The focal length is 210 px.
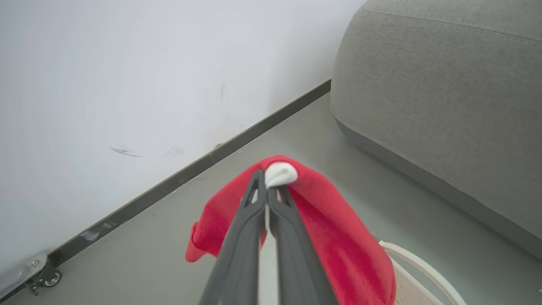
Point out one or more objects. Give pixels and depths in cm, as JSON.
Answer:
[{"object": "pale wall", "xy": [127, 64], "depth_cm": 40.3}]

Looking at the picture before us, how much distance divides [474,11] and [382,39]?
122mm

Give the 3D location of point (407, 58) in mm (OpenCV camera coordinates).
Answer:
(217, -164, 317)

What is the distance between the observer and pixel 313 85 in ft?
2.472

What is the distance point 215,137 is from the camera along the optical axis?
0.627 metres

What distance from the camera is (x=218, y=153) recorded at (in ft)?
2.171

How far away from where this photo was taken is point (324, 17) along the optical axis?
2.007ft

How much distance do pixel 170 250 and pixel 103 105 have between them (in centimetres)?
36.6

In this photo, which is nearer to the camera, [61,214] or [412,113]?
[412,113]

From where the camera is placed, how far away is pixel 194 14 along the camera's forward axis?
0.421 metres

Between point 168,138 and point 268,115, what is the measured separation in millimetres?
325

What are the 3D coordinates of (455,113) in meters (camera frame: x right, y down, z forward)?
(0.274, -0.072, 0.294)

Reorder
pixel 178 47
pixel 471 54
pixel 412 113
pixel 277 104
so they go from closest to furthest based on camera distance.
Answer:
pixel 471 54 < pixel 412 113 < pixel 178 47 < pixel 277 104

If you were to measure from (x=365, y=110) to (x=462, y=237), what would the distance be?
13.14 inches

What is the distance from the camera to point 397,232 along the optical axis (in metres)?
0.443

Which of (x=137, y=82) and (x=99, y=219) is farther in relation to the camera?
(x=99, y=219)

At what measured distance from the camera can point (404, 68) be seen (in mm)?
326

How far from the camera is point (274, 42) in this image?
1.856ft
